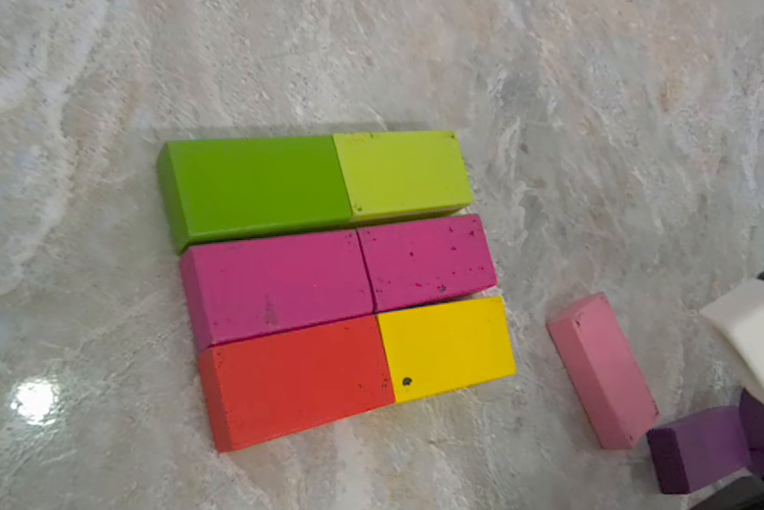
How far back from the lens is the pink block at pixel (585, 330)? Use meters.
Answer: 0.275 meters, roughly.
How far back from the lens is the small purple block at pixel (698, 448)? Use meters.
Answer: 0.299 meters, roughly.
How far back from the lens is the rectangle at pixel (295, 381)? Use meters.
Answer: 0.197 meters, roughly.
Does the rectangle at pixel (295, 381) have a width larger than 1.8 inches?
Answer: no
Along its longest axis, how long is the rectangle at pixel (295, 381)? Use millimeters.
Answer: Roughly 61 millimeters at its longest.
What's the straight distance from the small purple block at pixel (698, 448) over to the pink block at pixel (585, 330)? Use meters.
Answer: Straight line: 0.085 meters.
